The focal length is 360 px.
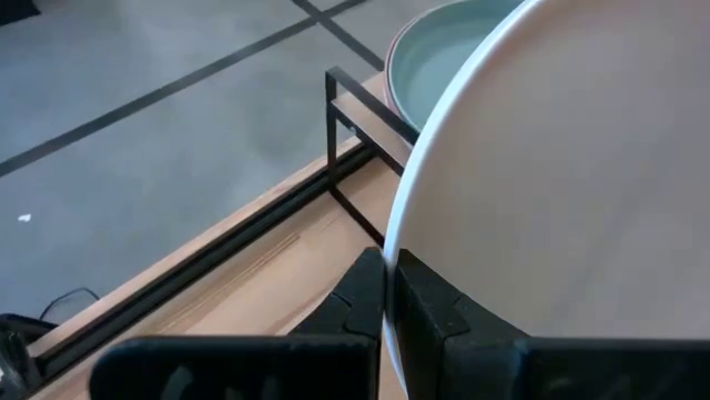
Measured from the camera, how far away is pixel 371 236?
41.1cm

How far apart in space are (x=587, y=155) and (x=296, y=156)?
4.719ft

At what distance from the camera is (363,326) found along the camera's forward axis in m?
0.062

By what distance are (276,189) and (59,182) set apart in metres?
1.481

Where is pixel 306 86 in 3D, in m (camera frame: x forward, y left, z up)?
(1.731, 0.245, 0.563)

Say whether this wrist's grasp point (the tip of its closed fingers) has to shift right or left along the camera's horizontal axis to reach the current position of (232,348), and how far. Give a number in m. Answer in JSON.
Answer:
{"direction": "left", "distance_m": 0.022}

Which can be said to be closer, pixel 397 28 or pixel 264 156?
pixel 264 156

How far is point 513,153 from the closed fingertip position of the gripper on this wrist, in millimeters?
53

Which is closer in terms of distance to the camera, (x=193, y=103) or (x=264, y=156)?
(x=264, y=156)

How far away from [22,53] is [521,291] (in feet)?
8.248

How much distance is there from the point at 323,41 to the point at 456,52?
5.841 ft

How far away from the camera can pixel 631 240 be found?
0.441ft

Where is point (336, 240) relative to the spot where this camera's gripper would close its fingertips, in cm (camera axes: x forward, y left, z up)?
(29.8, 3.4, -2.3)

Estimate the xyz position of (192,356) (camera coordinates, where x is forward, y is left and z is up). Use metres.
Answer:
(0.034, 0.016, -0.015)

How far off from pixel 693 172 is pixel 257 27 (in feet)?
7.113

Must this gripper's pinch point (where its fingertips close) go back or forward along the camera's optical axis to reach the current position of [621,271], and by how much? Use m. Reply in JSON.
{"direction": "forward", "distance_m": 0.027}

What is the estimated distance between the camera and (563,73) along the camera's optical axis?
109 millimetres

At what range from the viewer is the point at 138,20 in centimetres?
195.0

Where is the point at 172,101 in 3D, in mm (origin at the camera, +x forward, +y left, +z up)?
(1662, 861, 472)

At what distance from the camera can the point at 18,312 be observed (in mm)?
1159

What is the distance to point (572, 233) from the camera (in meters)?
0.131

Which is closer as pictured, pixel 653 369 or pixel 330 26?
pixel 653 369

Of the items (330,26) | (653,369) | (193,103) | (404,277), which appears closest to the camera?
(653,369)

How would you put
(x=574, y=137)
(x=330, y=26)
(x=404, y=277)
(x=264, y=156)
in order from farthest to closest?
(x=330, y=26) → (x=264, y=156) → (x=574, y=137) → (x=404, y=277)

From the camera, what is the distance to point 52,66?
68.83 inches

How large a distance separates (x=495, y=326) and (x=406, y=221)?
0.046m

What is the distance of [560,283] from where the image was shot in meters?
0.134
